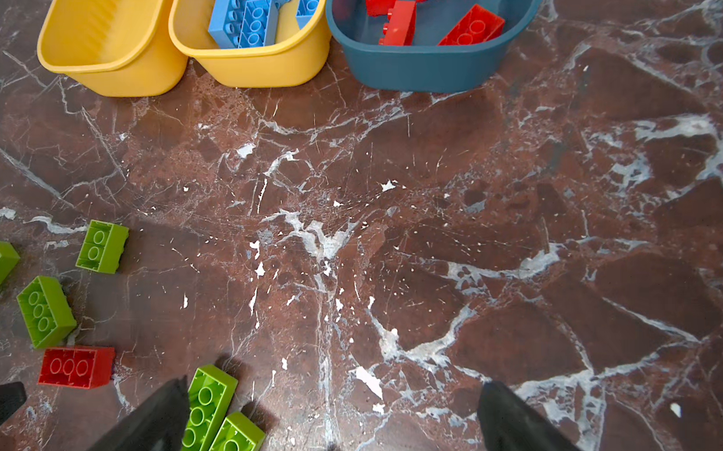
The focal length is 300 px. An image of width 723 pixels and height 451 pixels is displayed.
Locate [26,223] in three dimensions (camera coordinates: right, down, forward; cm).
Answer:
(-41.8, -0.3, 32.5)

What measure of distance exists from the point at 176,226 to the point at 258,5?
9.78 inches

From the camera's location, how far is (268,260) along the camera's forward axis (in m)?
0.28

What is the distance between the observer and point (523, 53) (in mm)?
295

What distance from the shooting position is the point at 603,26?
0.29 meters

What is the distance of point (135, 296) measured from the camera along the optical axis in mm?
285

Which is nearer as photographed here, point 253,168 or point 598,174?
point 598,174

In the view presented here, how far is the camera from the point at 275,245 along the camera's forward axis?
11.03 inches

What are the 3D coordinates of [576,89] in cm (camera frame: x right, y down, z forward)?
(18.4, -11.1, 28.1)

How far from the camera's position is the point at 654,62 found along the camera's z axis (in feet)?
0.91

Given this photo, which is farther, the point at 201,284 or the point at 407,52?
the point at 201,284

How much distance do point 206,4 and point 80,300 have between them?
0.34 metres

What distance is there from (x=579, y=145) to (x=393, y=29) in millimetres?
185

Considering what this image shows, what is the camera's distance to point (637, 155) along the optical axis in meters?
0.26

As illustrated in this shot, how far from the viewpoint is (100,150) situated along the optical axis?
336mm

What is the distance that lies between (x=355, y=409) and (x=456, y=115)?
0.844 feet

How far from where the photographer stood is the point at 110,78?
29.7cm

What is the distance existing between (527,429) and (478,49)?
0.745ft

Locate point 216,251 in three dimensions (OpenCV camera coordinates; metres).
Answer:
(-0.148, 0.025, 0.286)

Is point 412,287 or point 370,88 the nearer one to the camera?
point 412,287

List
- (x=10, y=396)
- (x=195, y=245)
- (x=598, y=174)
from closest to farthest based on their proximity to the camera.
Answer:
(x=10, y=396), (x=598, y=174), (x=195, y=245)

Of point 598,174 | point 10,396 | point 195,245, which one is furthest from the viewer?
point 195,245

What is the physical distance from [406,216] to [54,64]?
0.42 metres
